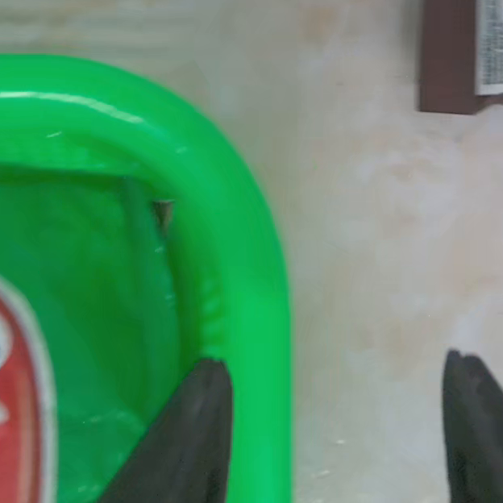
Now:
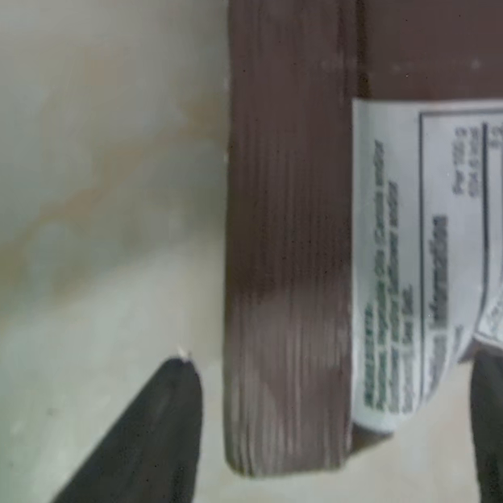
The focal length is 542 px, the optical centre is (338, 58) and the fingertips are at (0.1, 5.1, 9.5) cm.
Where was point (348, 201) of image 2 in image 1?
out of view
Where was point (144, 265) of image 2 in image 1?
[381, 28]
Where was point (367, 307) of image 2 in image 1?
[483, 32]
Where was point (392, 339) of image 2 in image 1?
[497, 48]
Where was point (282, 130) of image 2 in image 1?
out of view
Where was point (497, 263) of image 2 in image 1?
out of view
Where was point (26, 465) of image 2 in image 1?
[329, 105]
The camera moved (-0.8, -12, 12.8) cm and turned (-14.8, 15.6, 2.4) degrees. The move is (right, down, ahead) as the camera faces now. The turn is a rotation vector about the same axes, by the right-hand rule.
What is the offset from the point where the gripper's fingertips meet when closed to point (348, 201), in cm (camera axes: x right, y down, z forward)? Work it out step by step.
Same point in image 1: out of view, so can't triangulate
Depth by eye ≈ 10.8 cm
Right of the camera ≈ 0.2 cm
Down from the camera ≈ 2.6 cm
From the fingertips = (right, down, depth) - fingertips = (0.2, 2.6, 10.8) - (0.1, 5.1, 9.5) = (0.1, -2.5, 1.3) cm
Between the fingers? no
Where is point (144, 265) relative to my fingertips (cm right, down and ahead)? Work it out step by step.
Same point in image 1: (381, 28)
Lens distortion: small
Without the rotation = (381, 28) rotated by (14.8, -15.6, -2.4) degrees = (225, -119)
Parallax in y = -119 - 265 = -384 px
Pixels from centre = -119 - 58 = -177 px
Depth = (focal length · move down - pixels from centre · move ahead) / parallax = (542 · (-12) - (-177) · 12.8) / (-384) = (-6504 - (-2265.6)) / (-384) = -4238.4 / (-384) = 11.0 cm
Right of the camera ≈ -3.9 cm
Down from the camera ≈ 3.9 cm
From the fingertips = (right, down, depth) - fingertips = (-3.9, 3.9, 11.0) - (0.1, 5.1, 9.5) = (-4.0, -1.2, 1.5) cm
Between the fingers? no
